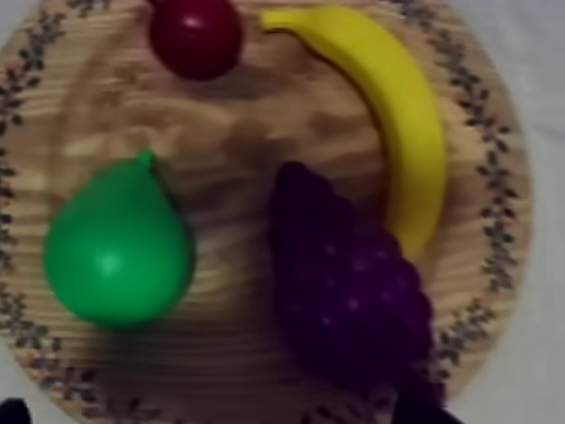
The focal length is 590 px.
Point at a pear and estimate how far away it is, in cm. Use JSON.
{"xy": [116, 251], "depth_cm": 23.1}
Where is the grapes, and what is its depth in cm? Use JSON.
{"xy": [346, 292], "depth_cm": 24.4}
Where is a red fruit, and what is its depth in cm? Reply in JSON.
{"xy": [196, 38], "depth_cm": 25.9}
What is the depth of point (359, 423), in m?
0.279
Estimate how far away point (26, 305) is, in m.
0.279
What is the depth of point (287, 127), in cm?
29.4
